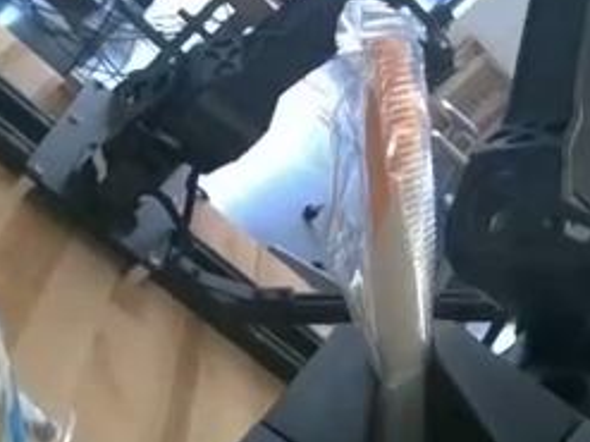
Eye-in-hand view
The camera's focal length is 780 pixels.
Operator: Guess how far the spot at pixel (96,194) is from the lens.
Robot: It's 59.3 cm away.
Operator: Tell me the distance from the camera to the spot at pixel (32,376).
Robot: Maybe 46.0 cm.
Operator: Estimate, in the real 3D scene, the distance from the spot at pixel (383,53) to the spot at pixel (96,194).
Robot: That's roughly 51.6 cm.
Operator: Which object lies further away from the lens, the spot at pixel (113,366) or the spot at pixel (531,400)?
Robot: The spot at pixel (113,366) is farther.
Operator: i need the depth for the spot at pixel (149,125)
Robot: The spot at pixel (149,125) sits about 57.3 cm away.
Operator: What is the depth value of the spot at pixel (383,53)?
Robot: About 10.3 cm from the camera.
